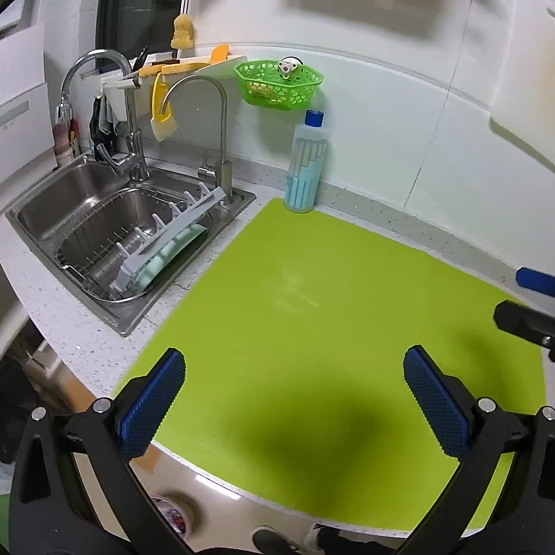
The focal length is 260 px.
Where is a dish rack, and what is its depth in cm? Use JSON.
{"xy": [164, 238], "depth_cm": 31.8}
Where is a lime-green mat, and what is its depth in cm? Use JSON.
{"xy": [317, 324], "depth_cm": 36.5}
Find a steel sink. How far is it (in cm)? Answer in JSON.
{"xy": [78, 188], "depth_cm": 66.3}
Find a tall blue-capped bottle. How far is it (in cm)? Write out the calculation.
Position in the image: (307, 162)
Edge pixels: (290, 158), (323, 164)
Apparent size = √((323 - 290)² + (164 - 158)²) = 34 px
Physical size ≈ 6.2 cm
Depth = focal length · physical size / apparent size = 260 · 6.2 / 34 = 47.4 cm
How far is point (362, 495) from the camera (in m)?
0.21
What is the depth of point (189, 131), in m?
0.57
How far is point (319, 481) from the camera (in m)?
0.22
